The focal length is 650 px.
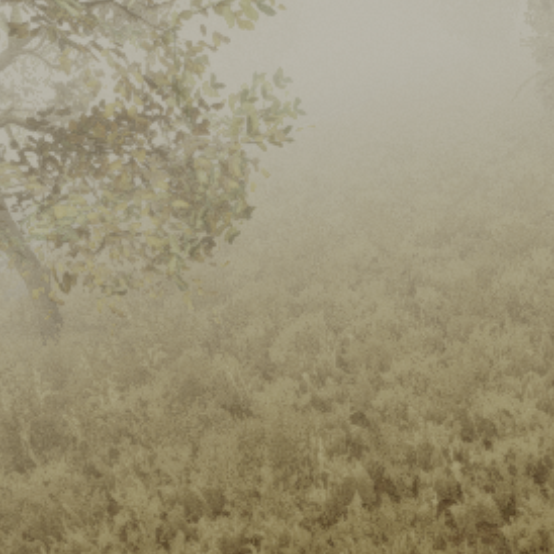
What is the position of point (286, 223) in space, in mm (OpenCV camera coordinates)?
(186, -976, 13550)

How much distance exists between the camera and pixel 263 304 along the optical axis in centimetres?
801

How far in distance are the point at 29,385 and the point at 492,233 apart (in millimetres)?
6241

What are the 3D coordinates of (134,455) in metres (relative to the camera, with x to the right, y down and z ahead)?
(-1.33, 1.68, 5.82)

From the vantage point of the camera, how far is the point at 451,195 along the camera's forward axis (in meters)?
11.9

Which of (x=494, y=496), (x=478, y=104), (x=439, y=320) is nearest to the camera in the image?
(x=494, y=496)

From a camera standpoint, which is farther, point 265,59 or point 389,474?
point 265,59

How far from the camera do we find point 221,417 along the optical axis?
6728mm

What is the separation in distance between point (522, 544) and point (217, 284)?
22.4 feet

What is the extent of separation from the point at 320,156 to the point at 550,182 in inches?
302

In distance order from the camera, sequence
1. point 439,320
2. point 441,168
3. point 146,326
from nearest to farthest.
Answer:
point 439,320
point 146,326
point 441,168

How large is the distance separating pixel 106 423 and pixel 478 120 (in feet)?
51.2

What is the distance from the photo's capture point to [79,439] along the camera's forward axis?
599 centimetres

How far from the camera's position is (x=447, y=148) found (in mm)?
16681

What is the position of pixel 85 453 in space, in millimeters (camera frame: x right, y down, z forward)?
(-1904, 1779, 6218)

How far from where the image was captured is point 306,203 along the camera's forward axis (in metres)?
14.5

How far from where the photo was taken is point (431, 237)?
33.2 ft

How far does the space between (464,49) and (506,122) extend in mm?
33592

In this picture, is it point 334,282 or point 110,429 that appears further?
point 334,282

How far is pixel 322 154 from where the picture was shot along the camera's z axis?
18573 mm

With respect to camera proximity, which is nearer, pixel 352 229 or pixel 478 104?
pixel 352 229

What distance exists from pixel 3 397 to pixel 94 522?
226 centimetres

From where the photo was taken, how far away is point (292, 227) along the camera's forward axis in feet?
40.1
